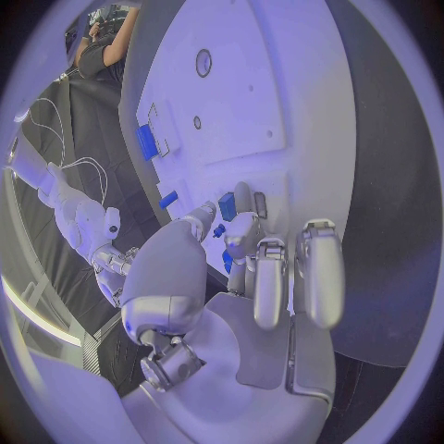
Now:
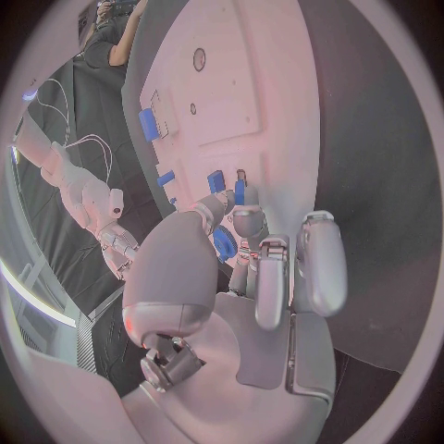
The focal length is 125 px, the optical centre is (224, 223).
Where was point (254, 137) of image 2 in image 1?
[276, 154]
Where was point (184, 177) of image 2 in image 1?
[189, 198]
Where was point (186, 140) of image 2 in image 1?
[190, 158]
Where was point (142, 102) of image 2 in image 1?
[139, 118]
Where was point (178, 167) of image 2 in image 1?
[181, 188]
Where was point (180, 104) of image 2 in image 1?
[182, 118]
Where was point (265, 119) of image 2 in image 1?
[289, 133]
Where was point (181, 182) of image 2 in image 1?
[186, 203]
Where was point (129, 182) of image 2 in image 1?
[129, 200]
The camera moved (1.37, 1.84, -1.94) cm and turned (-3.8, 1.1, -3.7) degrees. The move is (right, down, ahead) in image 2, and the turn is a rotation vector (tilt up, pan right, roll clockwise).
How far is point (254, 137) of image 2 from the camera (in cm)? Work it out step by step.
Same point in image 1: (276, 154)
Lens distortion: too large to triangulate
Depth ≈ 10.6 cm
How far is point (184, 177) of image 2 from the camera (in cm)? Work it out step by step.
Same point in image 1: (189, 198)
Lens distortion: too large to triangulate
Depth ≈ 23.7 cm
